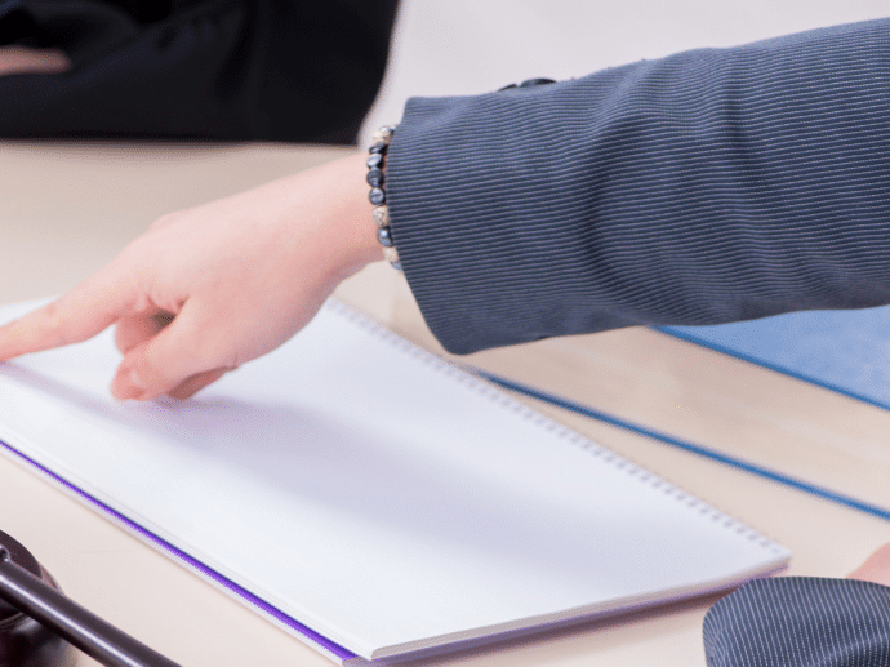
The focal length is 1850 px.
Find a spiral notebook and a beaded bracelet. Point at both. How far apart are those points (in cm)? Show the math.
Spiral notebook: at (338, 487), depth ≈ 59.0 cm
Beaded bracelet: at (378, 192), depth ≈ 60.7 cm
Gap in the image plane ≈ 9.7 cm
Depth gap = 60.7 − 59.0 = 1.7 cm
Total distance = √(gap in the image plane² + depth gap²) = √(9.7² + 1.7²) = 9.8 cm
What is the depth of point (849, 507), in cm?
64.4
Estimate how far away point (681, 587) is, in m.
0.57
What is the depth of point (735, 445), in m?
0.66
